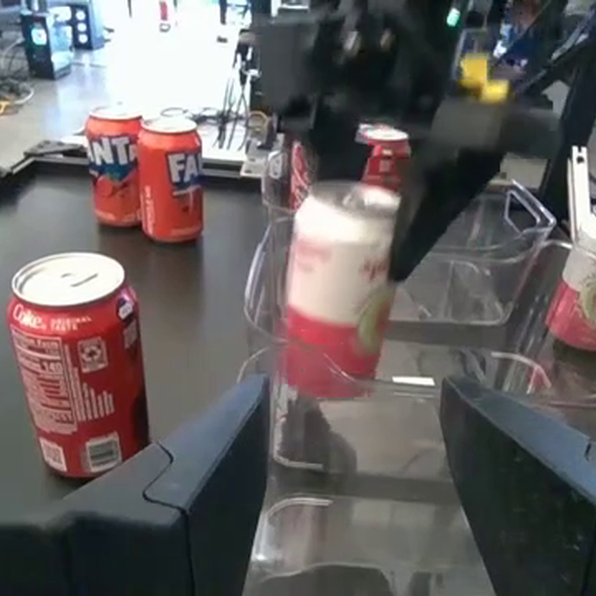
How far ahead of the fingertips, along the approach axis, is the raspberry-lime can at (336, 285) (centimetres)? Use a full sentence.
To be level with the raspberry-lime can at (336, 285), the gripper must still advance 16.5 cm.
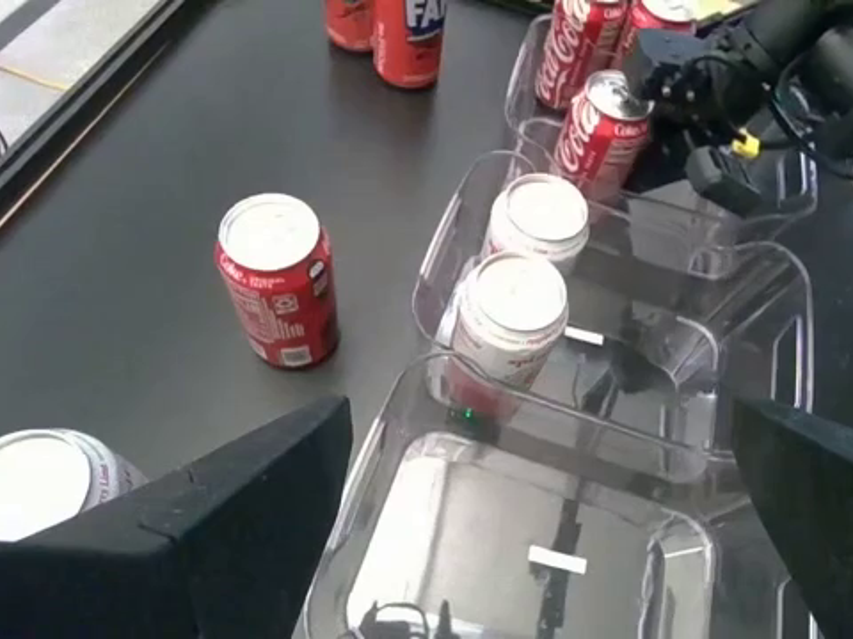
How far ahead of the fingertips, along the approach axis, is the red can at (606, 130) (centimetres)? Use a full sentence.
To be level with the red can at (606, 130), the gripper must still advance 34.7 cm.
